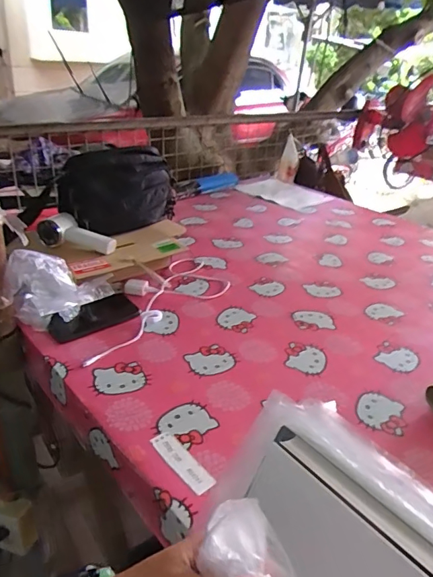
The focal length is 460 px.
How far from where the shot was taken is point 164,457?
0.598m

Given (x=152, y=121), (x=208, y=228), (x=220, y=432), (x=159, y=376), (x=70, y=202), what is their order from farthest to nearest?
(x=152, y=121) → (x=208, y=228) → (x=70, y=202) → (x=159, y=376) → (x=220, y=432)

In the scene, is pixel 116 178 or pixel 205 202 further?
pixel 205 202

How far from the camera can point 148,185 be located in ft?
3.421

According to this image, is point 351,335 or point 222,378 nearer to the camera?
point 222,378

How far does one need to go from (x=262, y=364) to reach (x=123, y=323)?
10.62 inches

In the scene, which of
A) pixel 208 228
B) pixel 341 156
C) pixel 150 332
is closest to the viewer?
pixel 150 332

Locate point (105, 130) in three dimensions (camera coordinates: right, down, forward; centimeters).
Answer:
(-35.5, -50.5, 147.2)

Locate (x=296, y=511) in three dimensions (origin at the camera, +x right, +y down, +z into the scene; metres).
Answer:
(0.073, 0.202, 0.419)

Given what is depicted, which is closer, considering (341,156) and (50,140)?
(50,140)

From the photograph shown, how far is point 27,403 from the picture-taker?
2.917ft

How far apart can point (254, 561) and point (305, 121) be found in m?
2.101

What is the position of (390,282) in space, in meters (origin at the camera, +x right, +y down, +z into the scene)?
(0.405, -0.013, 1.076)

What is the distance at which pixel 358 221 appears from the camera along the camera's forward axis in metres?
1.484

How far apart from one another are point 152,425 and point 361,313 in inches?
20.25

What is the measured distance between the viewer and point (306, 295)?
100.8 cm

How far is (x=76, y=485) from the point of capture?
125.8cm

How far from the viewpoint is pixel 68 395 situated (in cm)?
71.3

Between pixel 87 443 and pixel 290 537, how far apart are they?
15.39 inches

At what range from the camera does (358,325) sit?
0.916 meters

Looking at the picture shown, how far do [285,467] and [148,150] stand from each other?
0.820 metres

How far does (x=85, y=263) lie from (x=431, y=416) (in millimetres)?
660

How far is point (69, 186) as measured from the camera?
95.7 cm
